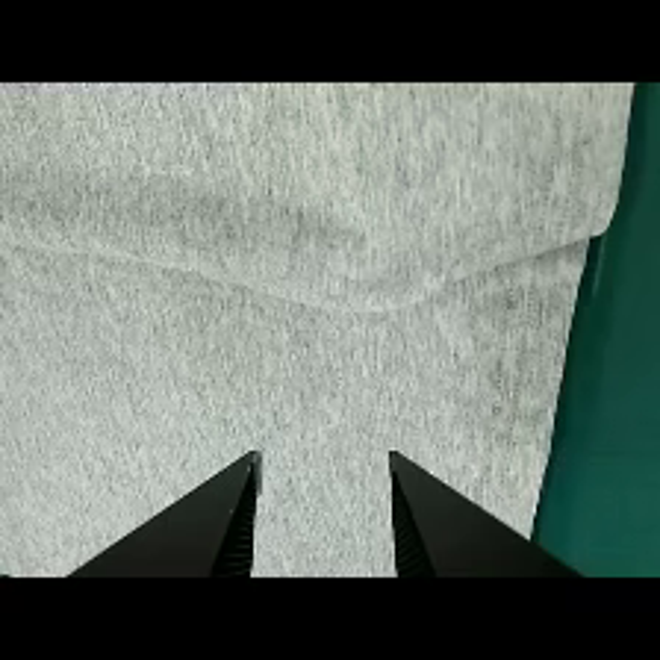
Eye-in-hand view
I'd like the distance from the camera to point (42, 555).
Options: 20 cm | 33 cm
33 cm
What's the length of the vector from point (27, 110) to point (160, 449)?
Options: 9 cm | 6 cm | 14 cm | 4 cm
14 cm
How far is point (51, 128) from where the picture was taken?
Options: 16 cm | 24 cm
24 cm
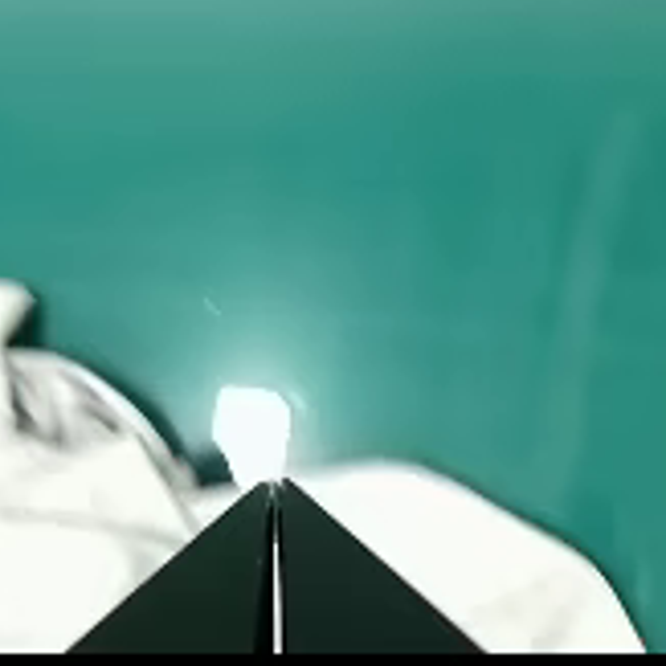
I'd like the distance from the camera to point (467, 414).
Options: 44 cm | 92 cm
44 cm
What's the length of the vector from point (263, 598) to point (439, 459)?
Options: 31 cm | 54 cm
31 cm
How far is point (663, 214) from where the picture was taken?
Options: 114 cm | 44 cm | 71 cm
44 cm
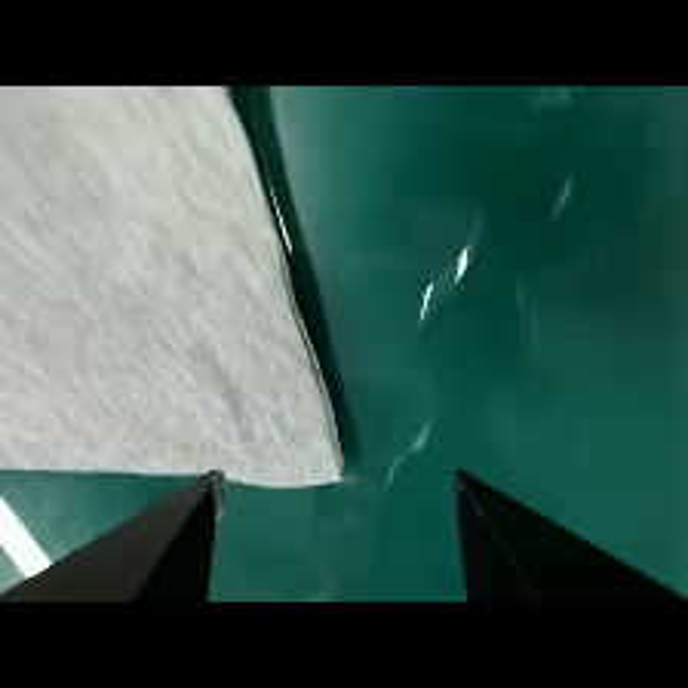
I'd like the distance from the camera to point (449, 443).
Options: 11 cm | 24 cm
24 cm
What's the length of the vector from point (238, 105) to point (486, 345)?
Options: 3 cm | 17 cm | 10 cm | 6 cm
10 cm
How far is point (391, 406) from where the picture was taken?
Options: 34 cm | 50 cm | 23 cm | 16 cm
23 cm
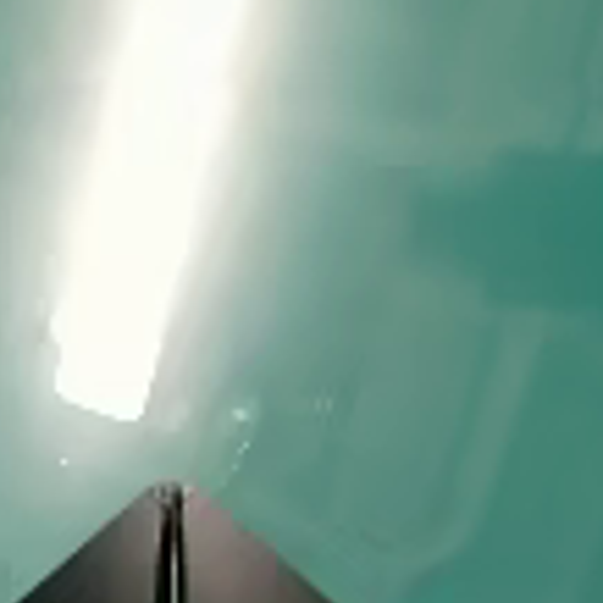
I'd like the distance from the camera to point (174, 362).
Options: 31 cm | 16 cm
31 cm
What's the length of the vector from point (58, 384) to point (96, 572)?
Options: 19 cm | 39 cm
19 cm
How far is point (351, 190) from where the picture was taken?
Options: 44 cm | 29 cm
29 cm
